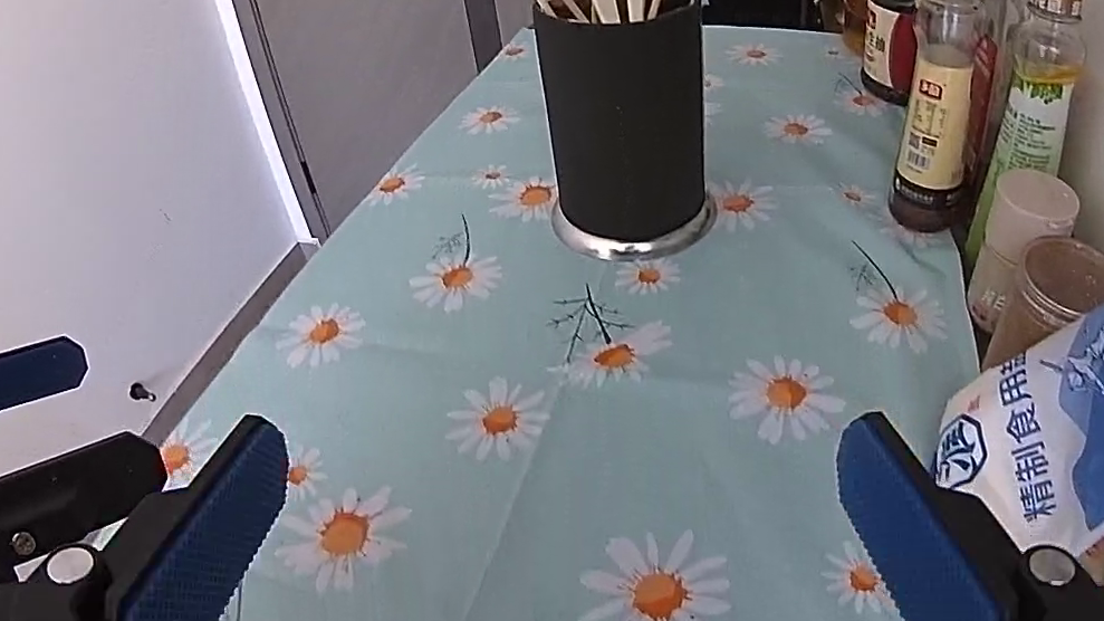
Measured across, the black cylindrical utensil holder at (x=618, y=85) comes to 9.8 centimetres.
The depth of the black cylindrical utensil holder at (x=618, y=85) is 39.6 centimetres.
